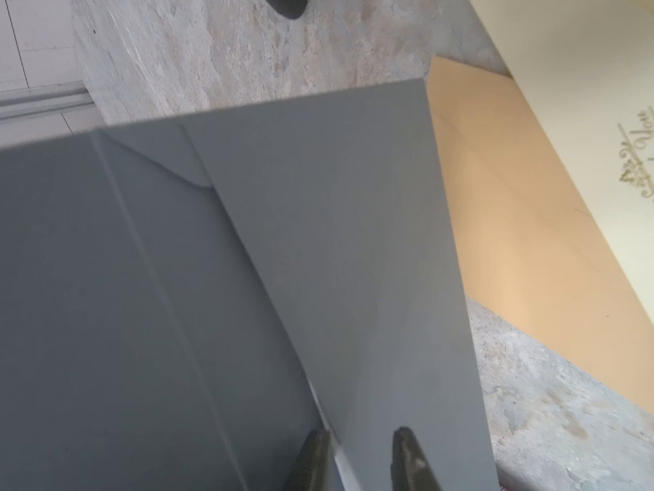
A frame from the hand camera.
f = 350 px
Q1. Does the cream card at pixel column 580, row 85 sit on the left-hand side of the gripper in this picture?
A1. no

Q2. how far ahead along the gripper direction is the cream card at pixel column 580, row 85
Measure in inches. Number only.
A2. 3.2

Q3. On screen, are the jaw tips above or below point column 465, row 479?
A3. above

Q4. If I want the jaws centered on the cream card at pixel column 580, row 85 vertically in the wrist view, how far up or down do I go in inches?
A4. up: 3.0

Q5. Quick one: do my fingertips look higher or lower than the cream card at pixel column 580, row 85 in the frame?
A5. lower

